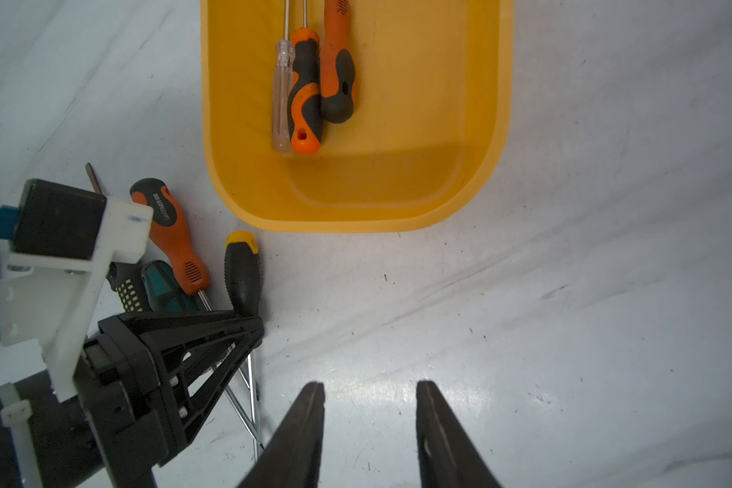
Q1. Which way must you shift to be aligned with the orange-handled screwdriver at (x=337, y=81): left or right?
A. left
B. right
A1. A

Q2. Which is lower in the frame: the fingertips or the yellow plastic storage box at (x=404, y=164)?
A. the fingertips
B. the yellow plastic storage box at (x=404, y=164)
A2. A

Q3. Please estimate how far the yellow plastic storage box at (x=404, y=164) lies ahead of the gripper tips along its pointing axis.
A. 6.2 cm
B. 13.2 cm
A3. B

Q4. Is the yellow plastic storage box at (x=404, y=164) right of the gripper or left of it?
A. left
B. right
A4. B

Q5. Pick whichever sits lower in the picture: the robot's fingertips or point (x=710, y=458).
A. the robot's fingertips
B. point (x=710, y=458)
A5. B

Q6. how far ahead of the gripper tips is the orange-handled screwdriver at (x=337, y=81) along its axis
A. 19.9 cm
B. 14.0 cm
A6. B

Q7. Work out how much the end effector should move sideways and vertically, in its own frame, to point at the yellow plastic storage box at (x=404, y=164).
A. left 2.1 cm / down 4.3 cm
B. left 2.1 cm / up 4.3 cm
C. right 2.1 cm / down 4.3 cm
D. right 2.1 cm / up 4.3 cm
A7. D

